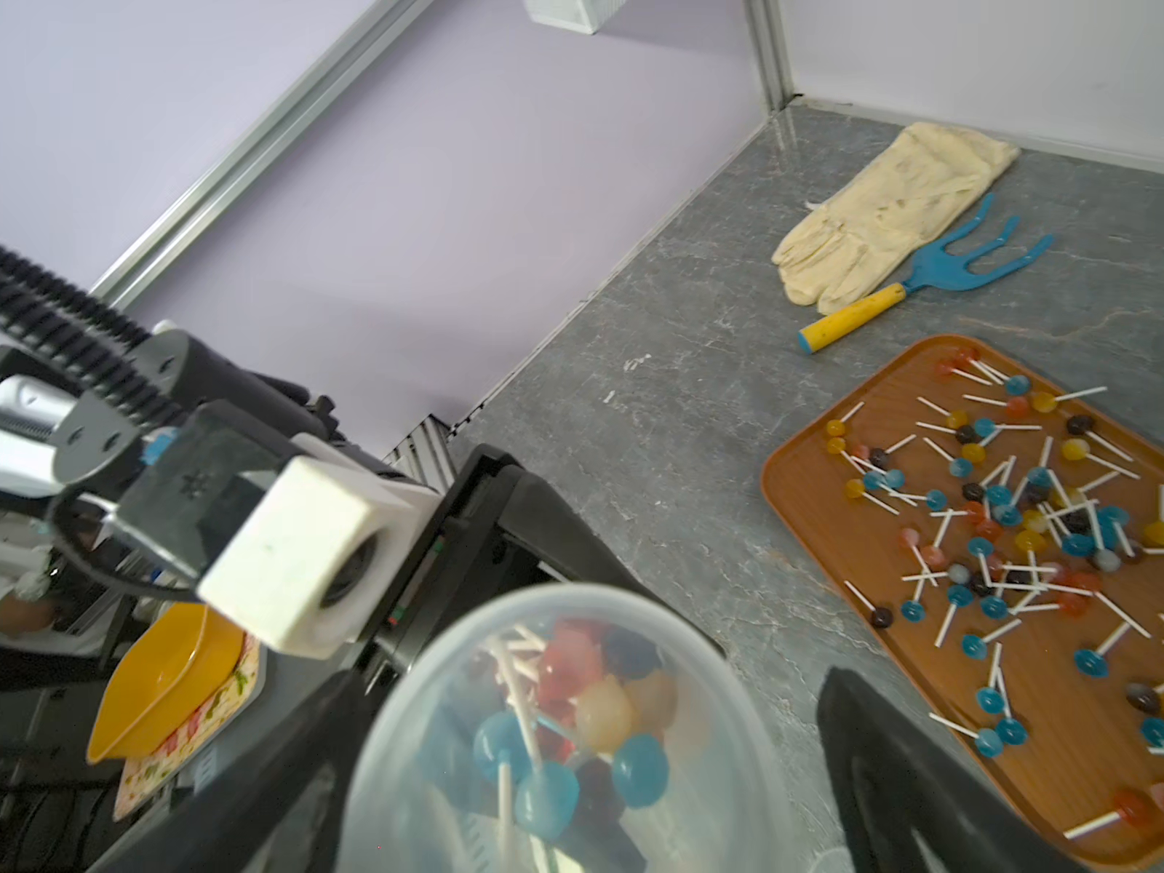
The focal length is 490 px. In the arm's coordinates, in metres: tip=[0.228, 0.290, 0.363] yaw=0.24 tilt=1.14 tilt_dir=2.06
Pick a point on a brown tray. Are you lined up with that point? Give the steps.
Brown tray: pixel (1082, 756)
Going straight down, the gripper lands at: (591, 703)
Error right in the picture ~ 0.145 m
Error up in the picture ~ 0.007 m, after correcting for the viewing angle (in raw pixels, the point is below the landing spot)
Picture right, in the arm's axes = (cos(yaw), sin(yaw)) = (cos(0.24), sin(0.24)) = (0.971, 0.238)
Picture up, in the arm's axes = (-sin(yaw), cos(yaw)) = (-0.238, 0.971)
Move = error right * picture right + error up * picture up = 0.145 * (0.971, 0.238) + 0.007 * (-0.238, 0.971) = (0.139, 0.041) m
Goal = tip + move = (0.228, 0.290) + (0.139, 0.041) = (0.367, 0.331) m
Distance to move = sqrt(0.139**2 + 0.041**2) = 0.145 m
Lined up (within 0.02 m)? 0.145 >= 0.02, so no
